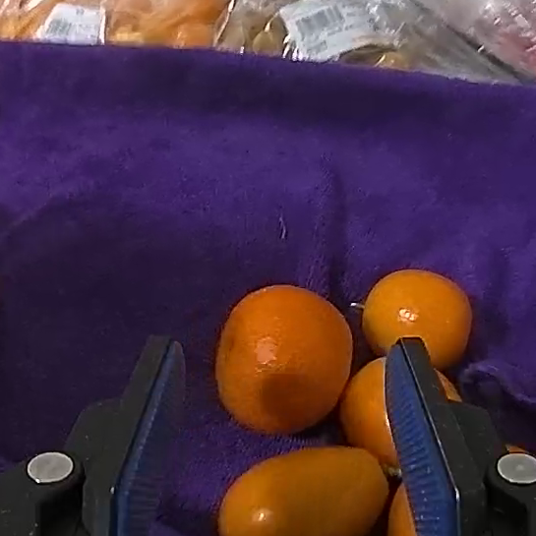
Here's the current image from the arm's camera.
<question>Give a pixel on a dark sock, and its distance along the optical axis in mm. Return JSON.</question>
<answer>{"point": null, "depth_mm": null}</answer>
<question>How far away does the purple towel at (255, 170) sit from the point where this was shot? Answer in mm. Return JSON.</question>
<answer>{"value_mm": 259}</answer>
